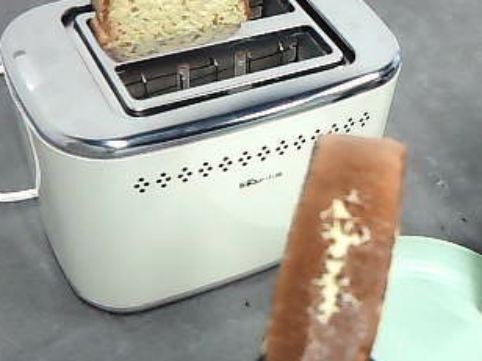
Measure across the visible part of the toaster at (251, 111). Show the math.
True span ≈ 24.2 cm
Opposite edges: (37, 174), (402, 67)
Span in pixels = sqrt((402 - 37)^2 + (174 - 67)^2) = 380 px
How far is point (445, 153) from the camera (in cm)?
68.9
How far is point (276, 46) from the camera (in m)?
0.482
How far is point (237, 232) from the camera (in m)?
0.490
